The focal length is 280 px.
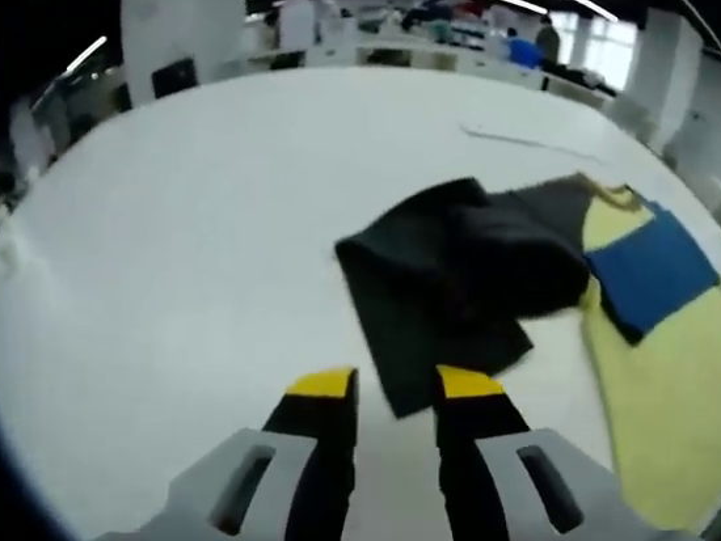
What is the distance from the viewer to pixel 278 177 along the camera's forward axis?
0.872 feet

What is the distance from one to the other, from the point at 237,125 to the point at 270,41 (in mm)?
2119

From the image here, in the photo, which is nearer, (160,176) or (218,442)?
(218,442)

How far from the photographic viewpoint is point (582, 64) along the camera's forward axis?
2.835 m

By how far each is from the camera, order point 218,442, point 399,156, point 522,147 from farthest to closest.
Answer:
point 522,147, point 399,156, point 218,442

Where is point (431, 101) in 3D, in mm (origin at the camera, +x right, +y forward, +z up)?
(130, 449, 322)

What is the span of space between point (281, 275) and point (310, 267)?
0.81 inches

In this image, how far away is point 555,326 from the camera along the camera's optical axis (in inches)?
5.73

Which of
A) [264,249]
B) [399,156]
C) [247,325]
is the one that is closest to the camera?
[247,325]

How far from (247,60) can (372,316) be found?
3018 millimetres

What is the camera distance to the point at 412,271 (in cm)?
16.5

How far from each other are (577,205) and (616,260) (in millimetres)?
85

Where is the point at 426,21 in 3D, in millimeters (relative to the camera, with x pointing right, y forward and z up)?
(1144, 3740, 4898)

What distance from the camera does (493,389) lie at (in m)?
0.082

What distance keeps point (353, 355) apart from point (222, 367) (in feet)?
0.252

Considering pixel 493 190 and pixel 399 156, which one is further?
pixel 399 156

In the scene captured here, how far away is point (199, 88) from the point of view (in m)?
0.752

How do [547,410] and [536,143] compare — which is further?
[536,143]

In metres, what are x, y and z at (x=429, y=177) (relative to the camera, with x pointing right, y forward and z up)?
(0.067, 0.260, 0.092)

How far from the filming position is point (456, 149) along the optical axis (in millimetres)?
304

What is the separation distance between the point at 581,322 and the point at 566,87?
10.343 feet

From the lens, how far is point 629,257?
0.560 feet

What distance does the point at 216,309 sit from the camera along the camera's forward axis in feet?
0.541
